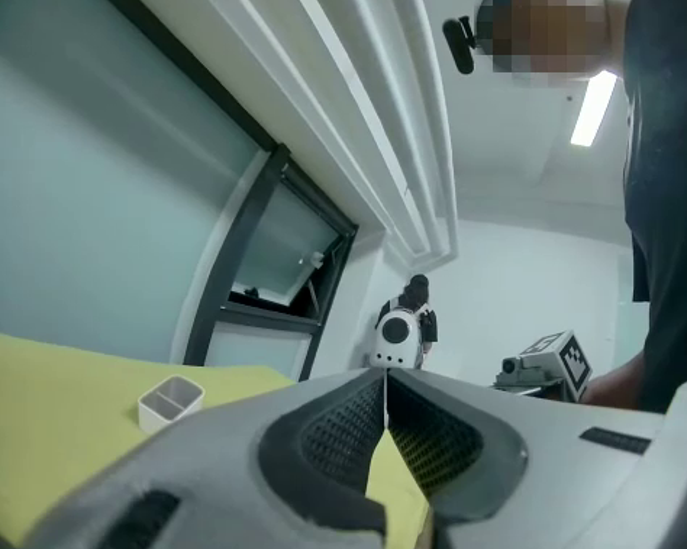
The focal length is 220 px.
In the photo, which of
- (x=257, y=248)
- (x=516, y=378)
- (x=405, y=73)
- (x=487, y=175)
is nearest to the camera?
(x=516, y=378)

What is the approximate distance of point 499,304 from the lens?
1.853 meters

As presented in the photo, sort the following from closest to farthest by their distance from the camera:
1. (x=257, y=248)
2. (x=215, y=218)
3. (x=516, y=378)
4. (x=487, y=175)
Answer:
(x=516, y=378), (x=215, y=218), (x=257, y=248), (x=487, y=175)

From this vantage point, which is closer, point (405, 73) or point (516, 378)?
point (516, 378)

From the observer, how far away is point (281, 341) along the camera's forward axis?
149.9 centimetres

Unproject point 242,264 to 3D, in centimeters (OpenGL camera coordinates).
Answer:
(-63.4, 5.8, -135.0)

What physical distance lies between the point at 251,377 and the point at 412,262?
6.941 ft

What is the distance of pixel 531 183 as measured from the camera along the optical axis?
1.981 metres

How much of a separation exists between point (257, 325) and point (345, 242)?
93.8 cm

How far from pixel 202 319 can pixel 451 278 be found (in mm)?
2216

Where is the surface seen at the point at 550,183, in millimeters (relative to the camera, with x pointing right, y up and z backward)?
(2502, 1119, -1817)

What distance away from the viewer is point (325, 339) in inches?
65.68

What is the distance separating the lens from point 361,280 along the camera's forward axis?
167.1cm

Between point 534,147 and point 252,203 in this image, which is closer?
point 252,203

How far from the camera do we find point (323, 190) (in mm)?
1401

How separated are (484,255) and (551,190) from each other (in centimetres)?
126.9

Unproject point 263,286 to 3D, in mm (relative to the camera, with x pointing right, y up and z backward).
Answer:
(-569, -84, -1542)

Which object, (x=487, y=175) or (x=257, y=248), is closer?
(x=257, y=248)

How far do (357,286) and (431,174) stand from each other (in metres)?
0.966

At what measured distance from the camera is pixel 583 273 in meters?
1.432

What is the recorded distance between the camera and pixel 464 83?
4.724 feet

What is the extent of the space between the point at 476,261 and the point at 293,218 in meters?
1.914

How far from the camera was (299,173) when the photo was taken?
1204mm
